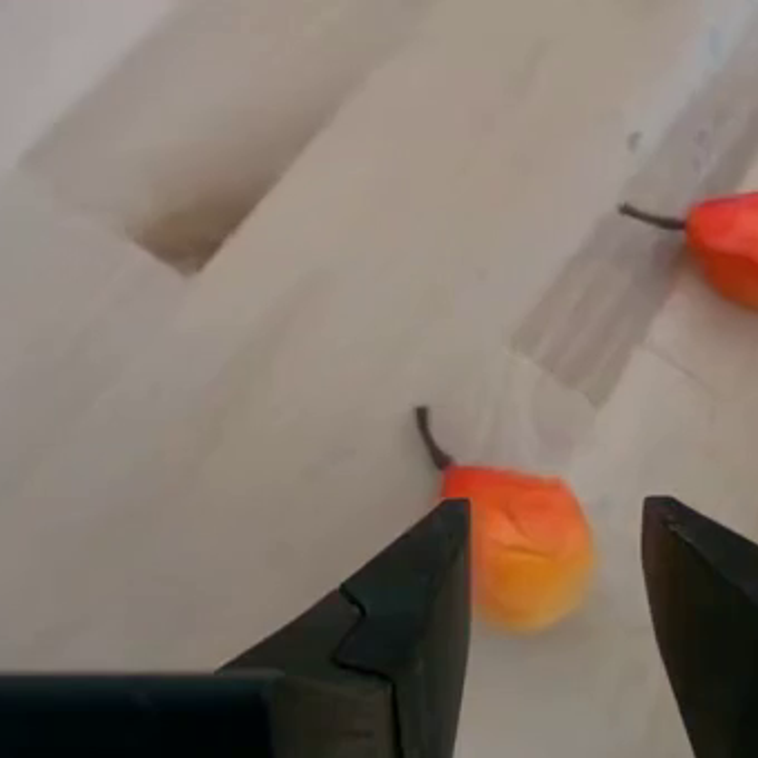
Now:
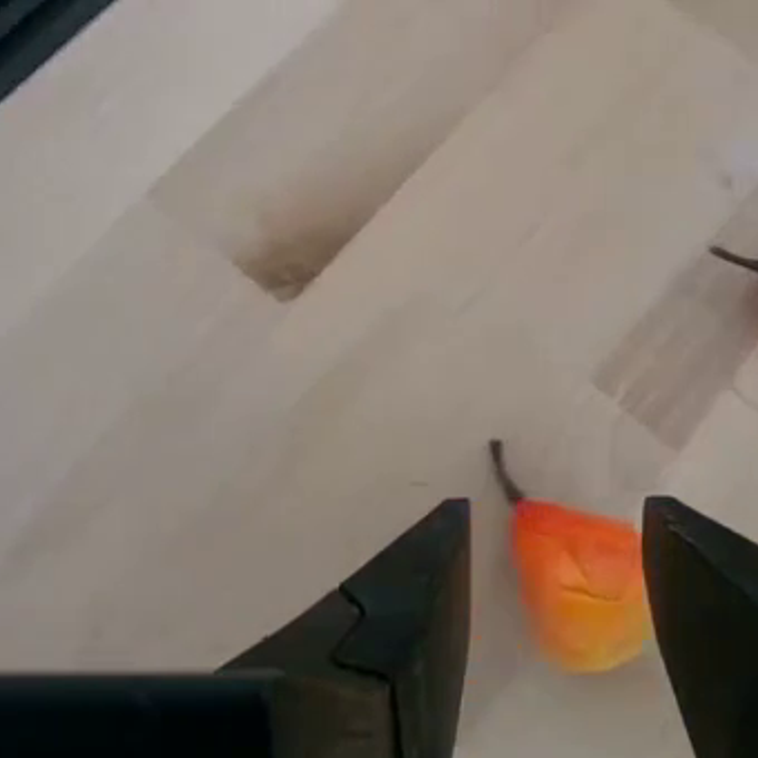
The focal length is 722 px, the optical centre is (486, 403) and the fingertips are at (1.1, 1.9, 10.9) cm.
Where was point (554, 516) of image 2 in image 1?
[486, 478]
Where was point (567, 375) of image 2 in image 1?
[486, 339]
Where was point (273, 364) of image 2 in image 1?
[180, 341]
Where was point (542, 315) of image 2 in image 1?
[458, 278]
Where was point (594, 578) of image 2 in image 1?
[531, 537]
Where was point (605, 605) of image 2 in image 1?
[543, 562]
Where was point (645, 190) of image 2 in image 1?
[551, 151]
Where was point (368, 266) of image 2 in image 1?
[275, 234]
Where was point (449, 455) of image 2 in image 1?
[374, 423]
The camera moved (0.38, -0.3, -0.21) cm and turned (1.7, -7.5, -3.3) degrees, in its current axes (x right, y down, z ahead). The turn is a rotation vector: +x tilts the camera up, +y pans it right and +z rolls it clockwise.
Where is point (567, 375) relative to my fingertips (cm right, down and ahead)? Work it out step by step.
In image 1: (486, 339)
Lens distortion: small
With the camera's turn undone = (486, 339) rotated by (-1.7, 7.5, 3.3) degrees = (584, 363)
Disparity in x = 584 − 567 = 17 px
Pixels from centre = 584 − 486 = 98 px
Depth = (focal length × move right − pixels from centre × move ahead) ÷ disparity = (722 × 0.38 − 98 × (-0.21)) ÷ 17 = (274.36 − (-20.58)) ÷ 17 = 294.94 ÷ 17 = 17.3 cm
Right of the camera = (x − centre x) × depth ÷ focal length = (567 − 486) × 17.3 ÷ 722 = 1.9 cm
Down from the camera = (y − centre y) × depth ÷ focal length = (375 − 403) × 17.3 ÷ 722 = -0.7 cm
From the fingertips = (right, down, depth) − fingertips = (1.9, -0.7, 17.3) − (1.1, 1.9, 10.9) = (0.8, -2.6, 6.4) cm
Between the fingers? no
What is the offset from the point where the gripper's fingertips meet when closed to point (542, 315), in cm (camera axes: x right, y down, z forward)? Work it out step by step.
In image 1: (458, 278)
Lens distortion: small
With the camera's turn undone = (458, 278) rotated by (-1.7, 7.5, 3.3) degrees = (559, 301)
Disparity in x = 559 − 542 = 17 px
Pixels from centre = 559 − 486 = 73 px
Depth = (focal length × move right − pixels from centre × move ahead) ÷ disparity = (722 × 0.38 − 73 × (-0.21)) ÷ 17 = (274.36 − (-15.33)) ÷ 17 = 289.69 ÷ 17 = 17.0 cm
Right of the camera = (x − centre x) × depth ÷ focal length = (542 − 486) × 17.0 ÷ 722 = 1.3 cm
Down from the camera = (y − centre y) × depth ÷ focal length = (315 − 403) × 17.0 ÷ 722 = -2.1 cm
From the fingertips = (right, down, depth) − fingertips = (1.3, -2.1, 17.0) − (1.1, 1.9, 10.9) = (0.2, -4.0, 6.1) cm
Between the fingers? no
